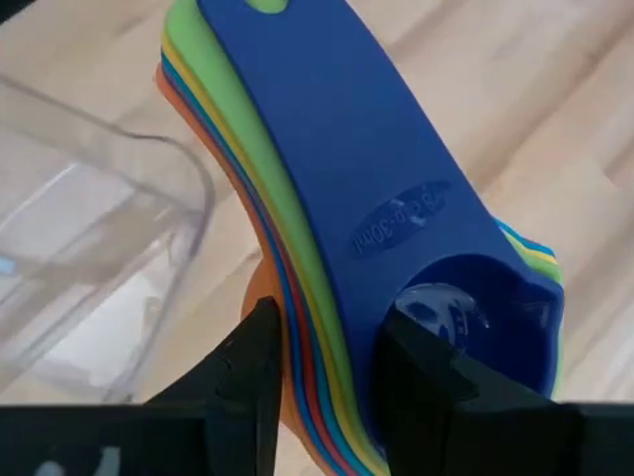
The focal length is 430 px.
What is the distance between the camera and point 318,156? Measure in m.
0.092
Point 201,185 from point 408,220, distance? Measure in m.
0.243
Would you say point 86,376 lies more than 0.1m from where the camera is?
yep
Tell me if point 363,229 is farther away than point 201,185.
nope
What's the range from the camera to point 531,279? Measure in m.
0.106
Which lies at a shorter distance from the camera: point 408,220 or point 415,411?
point 415,411
